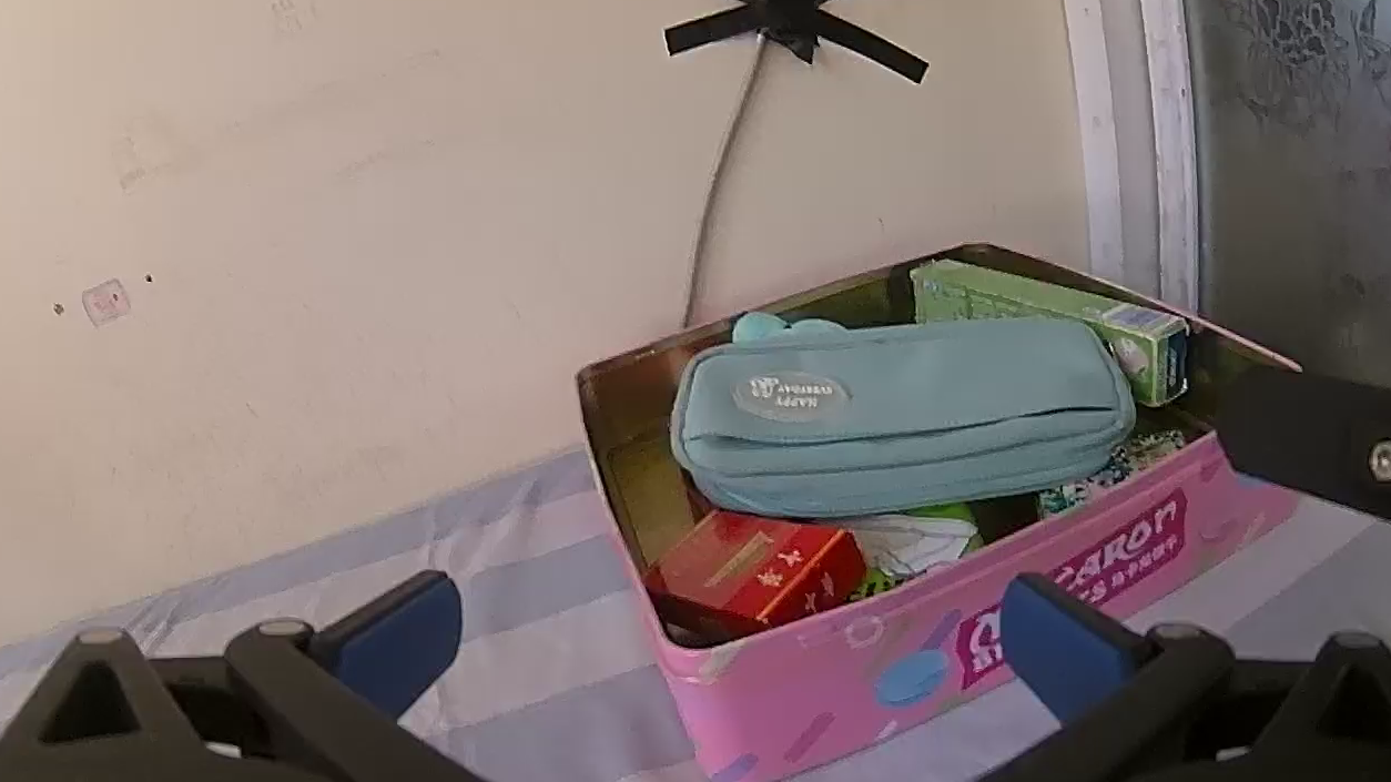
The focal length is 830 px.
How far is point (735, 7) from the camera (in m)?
0.505
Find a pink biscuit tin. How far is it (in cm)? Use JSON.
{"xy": [838, 672], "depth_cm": 26.3}
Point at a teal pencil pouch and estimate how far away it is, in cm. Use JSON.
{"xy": [904, 412], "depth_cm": 38.5}
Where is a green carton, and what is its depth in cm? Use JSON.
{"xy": [1070, 323], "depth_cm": 39.7}
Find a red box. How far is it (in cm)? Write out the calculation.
Location: (760, 572)
Opposite edges: (650, 596), (854, 539)
Span in pixels = sqrt((854 - 650)**2 + (596 - 539)**2) = 212 px
Real span ~ 8.7 cm
Depth = focal length * real span / span in pixels = 830 * 8.7 / 212 = 34.1 cm
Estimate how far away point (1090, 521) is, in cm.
27.3
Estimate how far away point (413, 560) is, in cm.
47.6
